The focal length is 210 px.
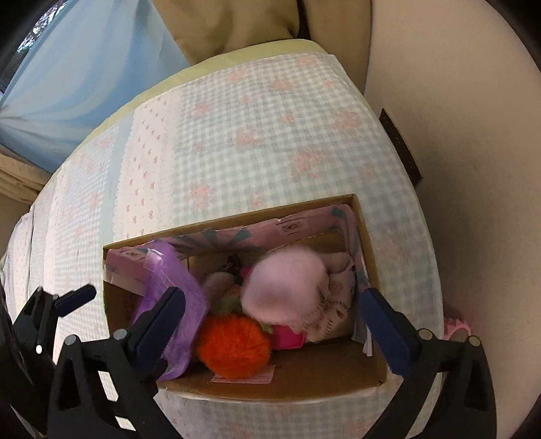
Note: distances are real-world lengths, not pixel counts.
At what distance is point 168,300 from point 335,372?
0.162m

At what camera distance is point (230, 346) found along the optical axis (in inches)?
6.68

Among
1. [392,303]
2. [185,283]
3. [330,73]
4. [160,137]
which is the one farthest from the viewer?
[160,137]

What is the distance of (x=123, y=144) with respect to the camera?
41.4 centimetres

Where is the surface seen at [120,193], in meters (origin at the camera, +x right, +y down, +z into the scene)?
(-0.336, -0.080, 0.369)

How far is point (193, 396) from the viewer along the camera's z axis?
14.6 centimetres

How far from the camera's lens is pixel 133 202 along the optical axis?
351 millimetres

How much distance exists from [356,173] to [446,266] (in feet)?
1.138

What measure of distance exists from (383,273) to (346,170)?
151mm

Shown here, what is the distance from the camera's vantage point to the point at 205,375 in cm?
18.3

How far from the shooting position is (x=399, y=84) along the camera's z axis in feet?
1.164

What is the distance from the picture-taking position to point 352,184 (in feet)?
0.877

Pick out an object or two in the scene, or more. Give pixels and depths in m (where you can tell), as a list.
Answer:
- orange pompom [232,344]: 0.170 m
- blurred pink fluffy puff [287,286]: 0.179 m
- beige wall [473,168]

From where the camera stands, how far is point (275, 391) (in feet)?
0.470

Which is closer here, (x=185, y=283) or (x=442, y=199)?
(x=185, y=283)

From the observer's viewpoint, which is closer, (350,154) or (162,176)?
(350,154)

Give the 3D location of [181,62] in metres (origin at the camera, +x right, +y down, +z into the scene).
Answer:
(-0.350, -0.656, 0.556)

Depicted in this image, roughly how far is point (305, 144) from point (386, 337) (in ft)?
0.948
